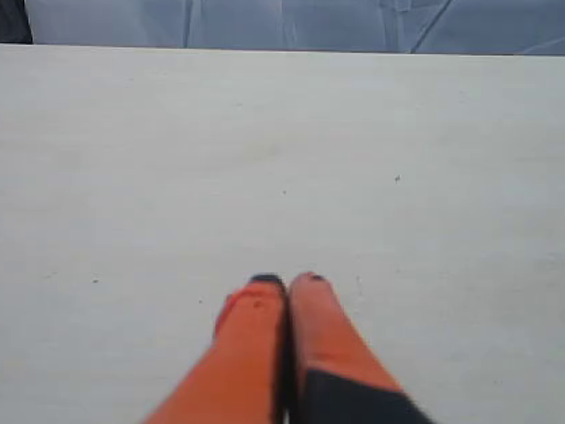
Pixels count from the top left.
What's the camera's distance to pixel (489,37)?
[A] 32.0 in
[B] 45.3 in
A
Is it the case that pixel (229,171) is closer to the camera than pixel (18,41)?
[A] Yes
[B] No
A
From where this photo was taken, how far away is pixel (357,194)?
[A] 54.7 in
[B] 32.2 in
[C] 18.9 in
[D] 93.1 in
C
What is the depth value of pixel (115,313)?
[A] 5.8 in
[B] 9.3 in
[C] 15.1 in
C
